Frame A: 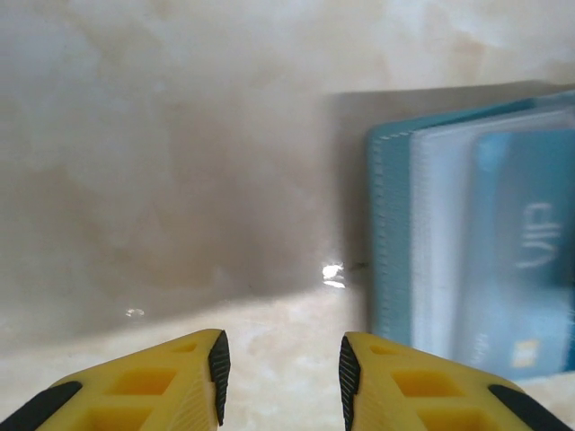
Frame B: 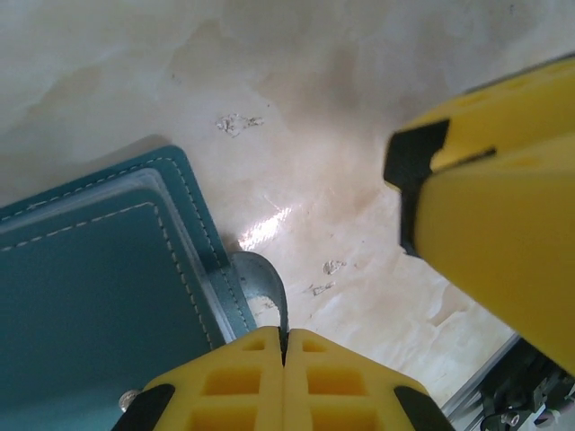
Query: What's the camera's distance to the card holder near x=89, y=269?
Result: From the lens, the card holder near x=89, y=269 is about 0.102 m away.
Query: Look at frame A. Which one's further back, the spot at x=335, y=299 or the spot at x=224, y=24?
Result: Of the two, the spot at x=335, y=299 and the spot at x=224, y=24, the farther is the spot at x=335, y=299.
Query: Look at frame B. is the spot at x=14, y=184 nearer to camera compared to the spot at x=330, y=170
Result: Yes
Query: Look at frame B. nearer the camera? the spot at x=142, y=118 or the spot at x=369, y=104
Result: In the comparison between the spot at x=142, y=118 and the spot at x=369, y=104, the closer to the camera is the spot at x=142, y=118.
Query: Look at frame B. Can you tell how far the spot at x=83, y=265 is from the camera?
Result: The spot at x=83, y=265 has a depth from the camera of 0.101 m.
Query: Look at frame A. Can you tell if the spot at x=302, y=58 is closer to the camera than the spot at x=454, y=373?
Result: No
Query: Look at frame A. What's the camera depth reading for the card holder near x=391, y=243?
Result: The card holder near x=391, y=243 is at a depth of 0.107 m.
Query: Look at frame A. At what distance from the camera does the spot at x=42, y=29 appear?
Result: The estimated depth of the spot at x=42, y=29 from the camera is 0.082 m.
